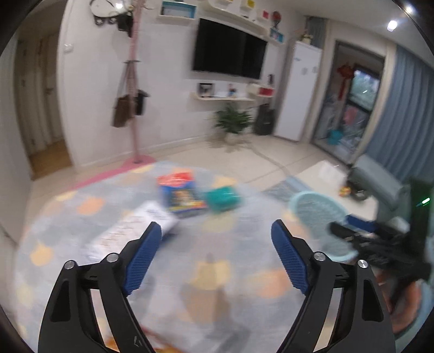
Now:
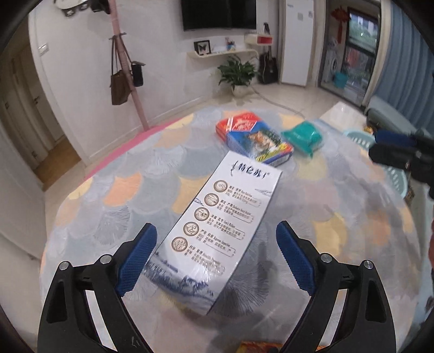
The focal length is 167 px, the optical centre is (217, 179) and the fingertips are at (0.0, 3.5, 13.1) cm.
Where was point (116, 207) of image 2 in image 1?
[85, 215]
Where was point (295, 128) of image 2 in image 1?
[218, 190]
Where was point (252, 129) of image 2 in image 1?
[179, 186]
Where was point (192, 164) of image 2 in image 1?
[135, 201]
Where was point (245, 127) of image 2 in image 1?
[173, 184]
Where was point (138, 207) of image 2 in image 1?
[97, 219]
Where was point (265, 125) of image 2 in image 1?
[191, 185]
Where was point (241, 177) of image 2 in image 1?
[148, 217]
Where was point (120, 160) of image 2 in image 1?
[95, 185]
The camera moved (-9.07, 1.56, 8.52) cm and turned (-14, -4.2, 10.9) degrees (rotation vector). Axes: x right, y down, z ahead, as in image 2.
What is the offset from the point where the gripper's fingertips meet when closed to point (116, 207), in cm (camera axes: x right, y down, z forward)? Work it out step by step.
Same point in image 1: (85, 215)
Lens distortion: too large to triangulate
Estimated depth ~ 16.5 cm
Right of the camera ~ -11.5 cm
Down from the camera ~ 3.1 cm
From the fingertips = (right, down, depth) - fingertips = (-11.5, 3.1, 16.5) - (0.0, 3.5, 13.1) = (-11.5, -0.4, 3.4) cm
Would the fingertips close on that exact spot? no
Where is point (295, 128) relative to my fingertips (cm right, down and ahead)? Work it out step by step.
Same point in image 1: (218, 190)
Lens distortion: too large to triangulate
Estimated depth ~ 19.6 cm
Right of the camera ~ 10.3 cm
Down from the camera ~ -6.8 cm
From the fingertips = (right, down, depth) - fingertips = (10.3, -6.8, 19.6) - (0.0, 3.5, 13.1) = (10.3, -10.3, 6.5) cm
Would the fingertips close on that exact spot? no
